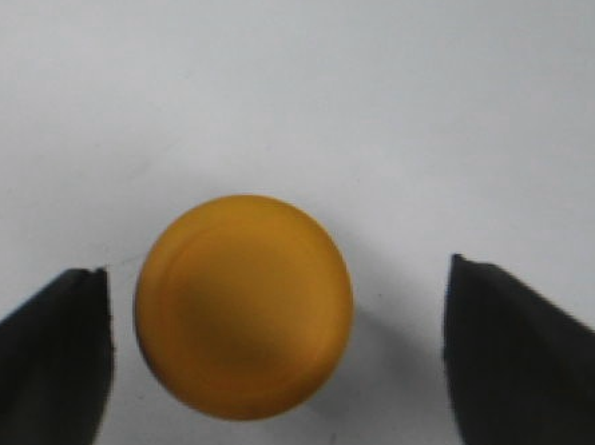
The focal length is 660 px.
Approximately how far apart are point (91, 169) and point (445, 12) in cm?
12.1

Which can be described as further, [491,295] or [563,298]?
[563,298]

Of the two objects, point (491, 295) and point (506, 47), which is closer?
point (491, 295)

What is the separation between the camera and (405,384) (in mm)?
195

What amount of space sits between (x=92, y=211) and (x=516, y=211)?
0.13 metres

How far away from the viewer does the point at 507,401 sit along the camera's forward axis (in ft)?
0.30

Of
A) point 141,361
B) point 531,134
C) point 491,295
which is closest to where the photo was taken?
point 491,295

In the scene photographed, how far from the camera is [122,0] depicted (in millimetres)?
196

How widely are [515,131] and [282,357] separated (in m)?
0.13

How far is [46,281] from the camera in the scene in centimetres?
18.6

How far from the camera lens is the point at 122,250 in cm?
18.9

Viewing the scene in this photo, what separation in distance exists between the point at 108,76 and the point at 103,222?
0.04 m

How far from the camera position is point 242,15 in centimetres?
20.0

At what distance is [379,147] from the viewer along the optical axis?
0.20 meters

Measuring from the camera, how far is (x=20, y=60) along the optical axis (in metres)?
0.19

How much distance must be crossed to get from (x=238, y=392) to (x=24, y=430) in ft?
0.14

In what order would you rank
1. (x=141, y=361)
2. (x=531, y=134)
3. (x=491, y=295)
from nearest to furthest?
(x=491, y=295), (x=141, y=361), (x=531, y=134)

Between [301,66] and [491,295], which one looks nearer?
[491,295]

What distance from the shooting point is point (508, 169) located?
20.5 cm

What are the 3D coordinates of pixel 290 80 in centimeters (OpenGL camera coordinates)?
(-0.2, 4.4, -20.0)

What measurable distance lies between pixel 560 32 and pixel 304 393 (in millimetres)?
155

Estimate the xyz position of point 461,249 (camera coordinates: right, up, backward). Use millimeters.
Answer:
(49, -8, -201)

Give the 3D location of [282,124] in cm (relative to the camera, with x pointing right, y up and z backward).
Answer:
(-0.4, 3.0, -19.8)
